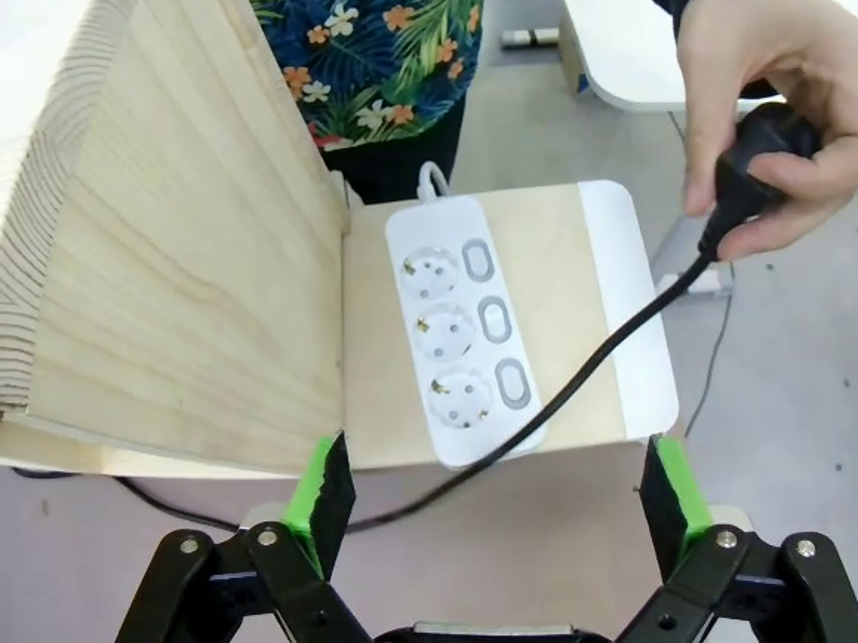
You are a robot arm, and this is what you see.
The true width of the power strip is 6.8cm.
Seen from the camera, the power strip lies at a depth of 33.2cm.
